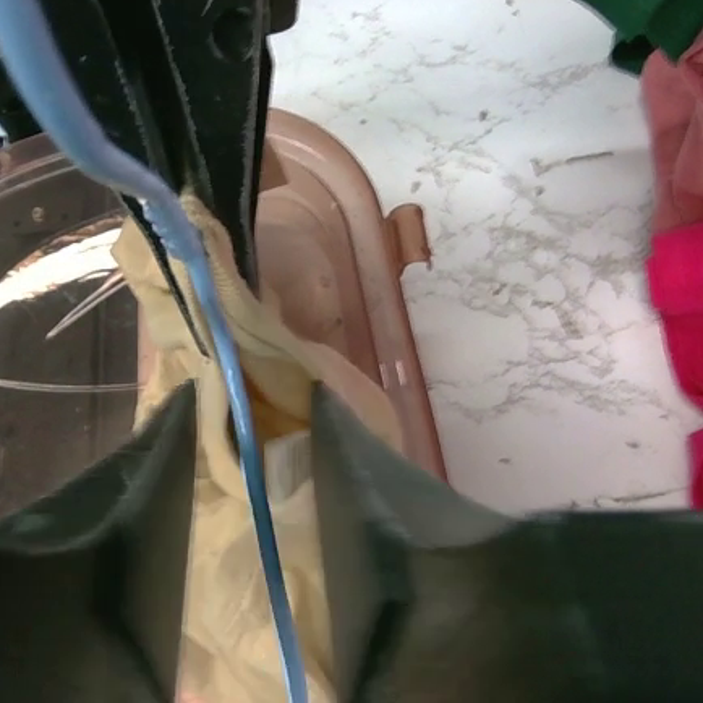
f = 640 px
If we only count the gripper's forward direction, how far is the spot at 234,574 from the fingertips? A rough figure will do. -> approximately 21 mm
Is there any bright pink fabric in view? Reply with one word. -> Yes
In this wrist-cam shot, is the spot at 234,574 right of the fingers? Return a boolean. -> false
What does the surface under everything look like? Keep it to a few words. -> White with grey marble-like veining
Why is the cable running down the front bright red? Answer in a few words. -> It's blue, not red.
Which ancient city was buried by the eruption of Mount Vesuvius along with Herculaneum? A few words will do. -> Pompeii
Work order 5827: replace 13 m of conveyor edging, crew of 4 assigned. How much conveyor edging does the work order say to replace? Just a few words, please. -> 13 m
